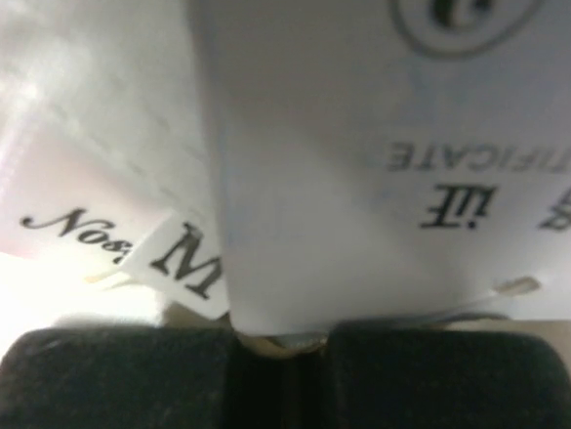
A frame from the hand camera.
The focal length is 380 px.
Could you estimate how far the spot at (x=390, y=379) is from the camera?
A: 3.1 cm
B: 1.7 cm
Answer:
A
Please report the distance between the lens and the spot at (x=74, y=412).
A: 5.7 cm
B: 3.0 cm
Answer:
B
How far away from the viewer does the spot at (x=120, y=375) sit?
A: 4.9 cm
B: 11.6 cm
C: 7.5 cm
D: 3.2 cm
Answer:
D
